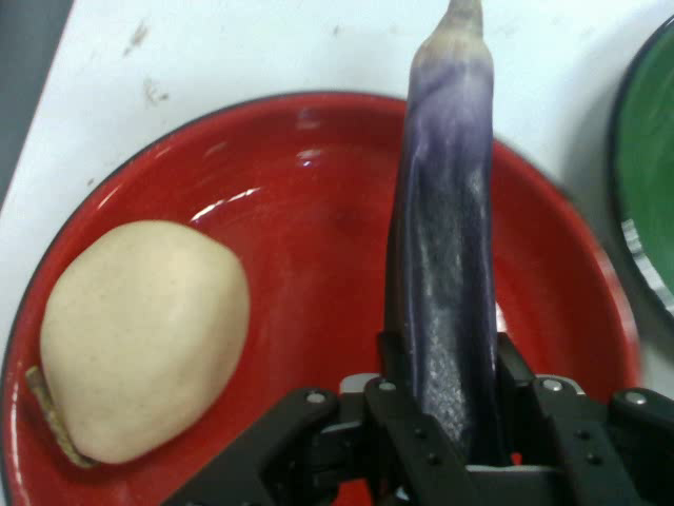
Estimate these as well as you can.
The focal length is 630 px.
- Which is at less depth: the spot at pixel (x=576, y=85) or the spot at pixel (x=487, y=269)?
= spot at pixel (x=487, y=269)
- I'm checking: the spot at pixel (x=238, y=141) further than 600mm from the camera?
= no
- In the actual world, the spot at pixel (x=487, y=269) is how far from the spot at pixel (x=554, y=51)? (Unit: millimeters) Number only.
= 209
- Seen from the camera, which is farther off, the spot at pixel (x=554, y=51) or the spot at pixel (x=217, y=466)?
= spot at pixel (x=554, y=51)
- The spot at pixel (x=306, y=44) vs the spot at pixel (x=252, y=328): is the first one nearer the camera?
= no
- Estimate, in the real 3D scene, the distance from the spot at pixel (x=576, y=85) to the spot at pixel (x=306, y=44). (Unit: millimeters) Number only.
= 140
- Give me the direct distance from the spot at pixel (x=217, y=466) to the spot at pixel (x=252, y=328). (Unit: millimeters) Number only.
= 180
